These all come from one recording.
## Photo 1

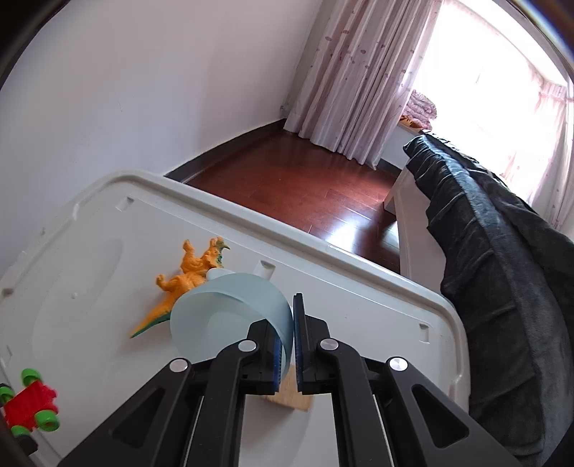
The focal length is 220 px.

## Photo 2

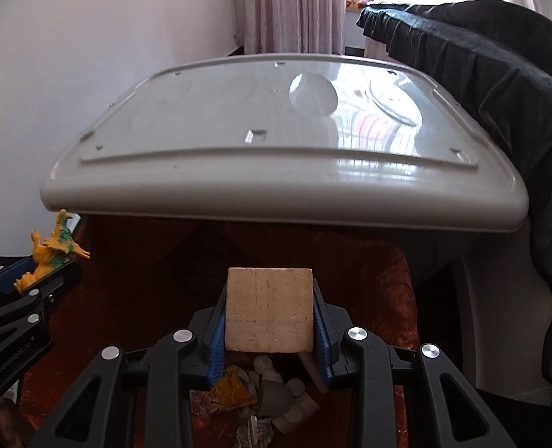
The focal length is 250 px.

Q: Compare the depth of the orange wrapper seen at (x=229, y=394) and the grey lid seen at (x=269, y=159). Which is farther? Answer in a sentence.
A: The orange wrapper is farther.
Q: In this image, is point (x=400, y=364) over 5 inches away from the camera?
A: No.
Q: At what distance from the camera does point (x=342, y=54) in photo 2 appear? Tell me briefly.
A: 63.6 inches or so.
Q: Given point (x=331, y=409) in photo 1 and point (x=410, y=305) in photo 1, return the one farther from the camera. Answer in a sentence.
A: It would be point (x=410, y=305) in photo 1.
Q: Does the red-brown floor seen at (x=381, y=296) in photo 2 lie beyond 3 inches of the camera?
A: Yes.
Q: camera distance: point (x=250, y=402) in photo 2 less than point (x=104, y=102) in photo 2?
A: Yes.
